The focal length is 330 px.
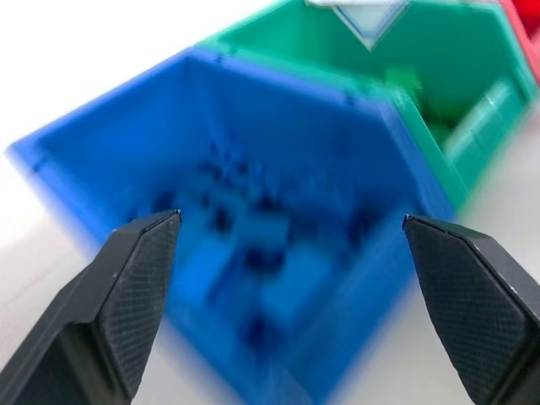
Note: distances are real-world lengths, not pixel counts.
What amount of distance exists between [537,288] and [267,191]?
16.1cm

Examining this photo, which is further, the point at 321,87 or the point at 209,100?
the point at 209,100

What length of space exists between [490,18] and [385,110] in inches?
4.85

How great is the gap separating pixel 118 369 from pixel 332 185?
0.140 meters

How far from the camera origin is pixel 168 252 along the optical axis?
90 millimetres

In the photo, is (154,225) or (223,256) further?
(223,256)

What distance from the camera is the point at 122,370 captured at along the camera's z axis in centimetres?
6.3

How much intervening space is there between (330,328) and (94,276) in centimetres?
7.3

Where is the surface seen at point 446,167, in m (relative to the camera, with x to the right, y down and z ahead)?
(0.078, -0.016, 0.147)

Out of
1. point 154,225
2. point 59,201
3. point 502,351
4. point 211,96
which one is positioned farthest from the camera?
point 211,96

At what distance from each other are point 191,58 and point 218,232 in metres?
0.108

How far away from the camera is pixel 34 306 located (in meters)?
0.193

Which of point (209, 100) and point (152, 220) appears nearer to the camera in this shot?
point (152, 220)

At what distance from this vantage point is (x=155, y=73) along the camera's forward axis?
0.648 feet

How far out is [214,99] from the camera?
216 mm

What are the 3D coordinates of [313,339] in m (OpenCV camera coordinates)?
(0.014, 0.042, 0.103)

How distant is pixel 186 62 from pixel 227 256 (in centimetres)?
12.2

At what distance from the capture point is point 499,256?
68 mm

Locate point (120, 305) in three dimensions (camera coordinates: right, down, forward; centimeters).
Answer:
(-2.8, 1.9, 6.2)

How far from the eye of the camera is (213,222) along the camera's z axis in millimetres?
201

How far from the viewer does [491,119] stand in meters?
0.176

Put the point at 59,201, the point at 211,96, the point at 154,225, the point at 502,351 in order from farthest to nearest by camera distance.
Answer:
the point at 211,96
the point at 59,201
the point at 154,225
the point at 502,351

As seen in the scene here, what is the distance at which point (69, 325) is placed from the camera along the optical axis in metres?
0.055
